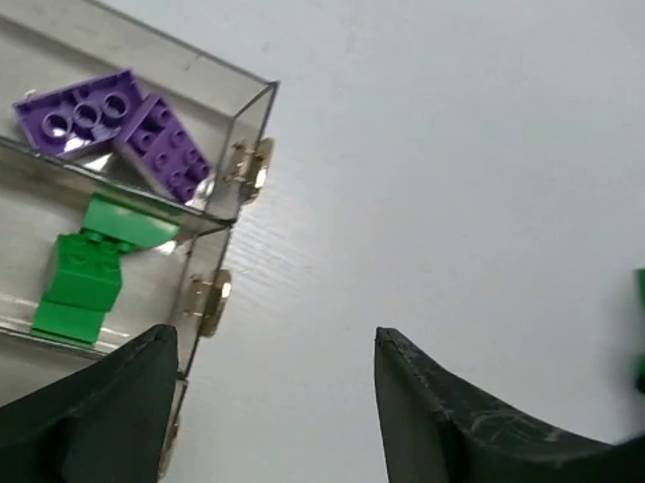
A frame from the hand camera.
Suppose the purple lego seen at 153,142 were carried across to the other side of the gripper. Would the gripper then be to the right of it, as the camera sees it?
No.
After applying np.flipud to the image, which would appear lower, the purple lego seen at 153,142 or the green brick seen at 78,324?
The purple lego.
